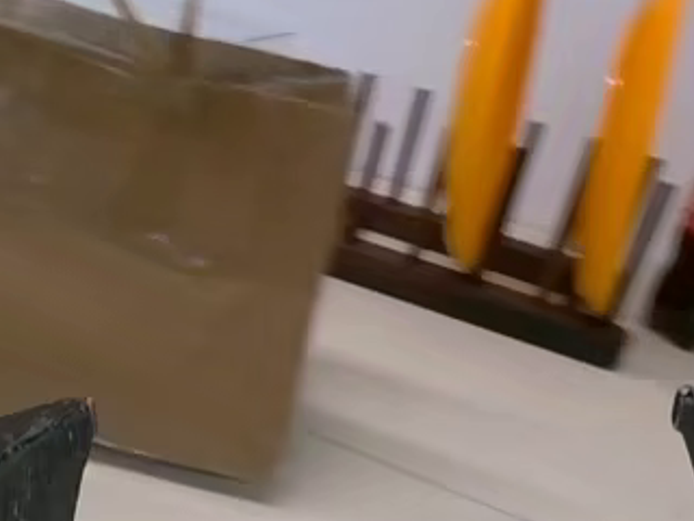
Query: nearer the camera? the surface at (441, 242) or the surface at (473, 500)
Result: surface at (473, 500)
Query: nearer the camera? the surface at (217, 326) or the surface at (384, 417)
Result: surface at (217, 326)
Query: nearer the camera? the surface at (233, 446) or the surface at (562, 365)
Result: surface at (233, 446)
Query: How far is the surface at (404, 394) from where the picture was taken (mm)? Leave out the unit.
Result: 386
